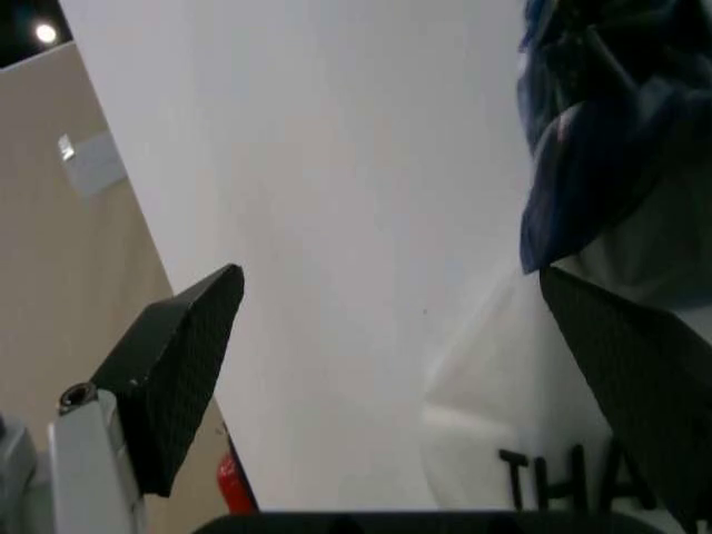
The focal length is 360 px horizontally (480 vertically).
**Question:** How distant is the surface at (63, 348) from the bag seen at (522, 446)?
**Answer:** 201.6 cm

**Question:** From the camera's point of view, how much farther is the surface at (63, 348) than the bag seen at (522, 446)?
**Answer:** 144.8 cm

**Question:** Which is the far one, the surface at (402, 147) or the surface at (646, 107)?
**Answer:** the surface at (402, 147)

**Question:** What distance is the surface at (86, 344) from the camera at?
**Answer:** 167.8 cm

